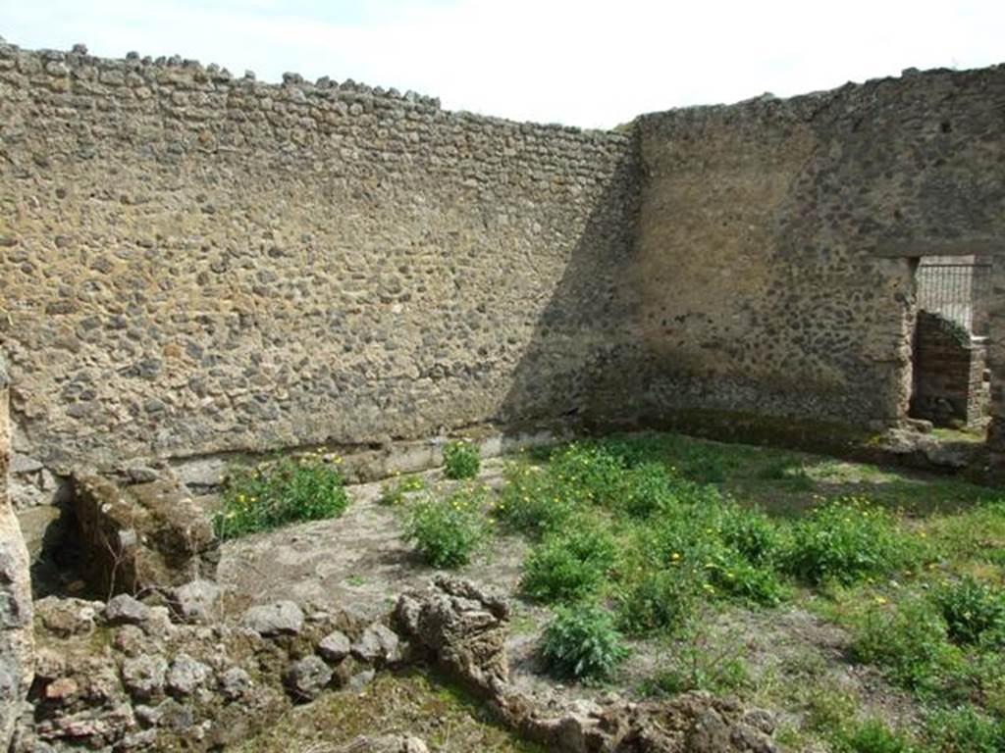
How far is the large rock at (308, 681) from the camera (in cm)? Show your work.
Edge pixels: (290, 694), (324, 661)
Real size ≈ 22.7 cm
Apparent size = √((324 − 290)² + (694 − 661)²) = 47 px
Focal length ≈ 960 px
Depth = focal length × real size / apparent size = 960 × 22.7 / 47 = 463.7 cm
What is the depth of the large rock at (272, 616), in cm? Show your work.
Edge pixels: (240, 621), (305, 615)
Real size ≈ 31.5 cm
Apparent size = √((305 − 240)² + (621 − 615)²) = 65 px
Depth = focal length × real size / apparent size = 960 × 31.5 / 65 = 465.2 cm
